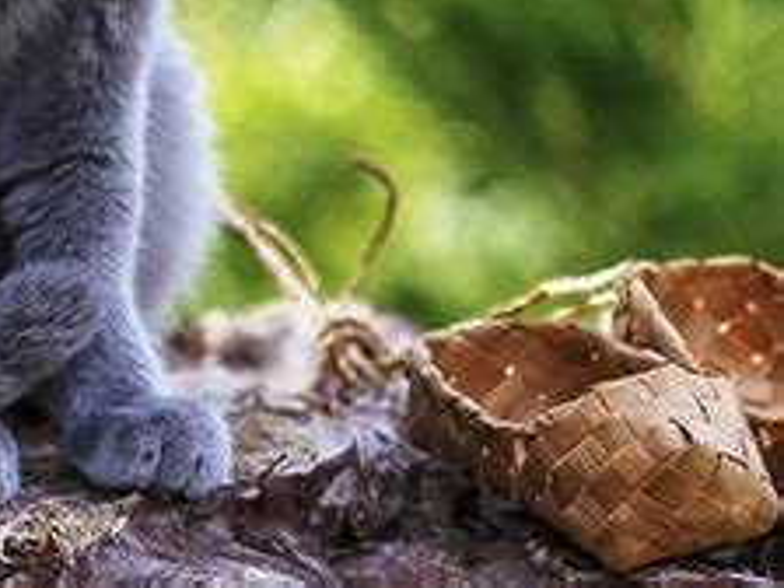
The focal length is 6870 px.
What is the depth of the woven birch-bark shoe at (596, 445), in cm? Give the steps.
Edges: (409, 362), (783, 512)
Actual span across the line of sight ≈ 9.6 cm
Span in the image = √((783 − 409)² + (512 − 362)²) = 403 px
Distance = focal length × actual span ÷ span in the image = 6870 × 9.6 ÷ 403 = 163.7 cm
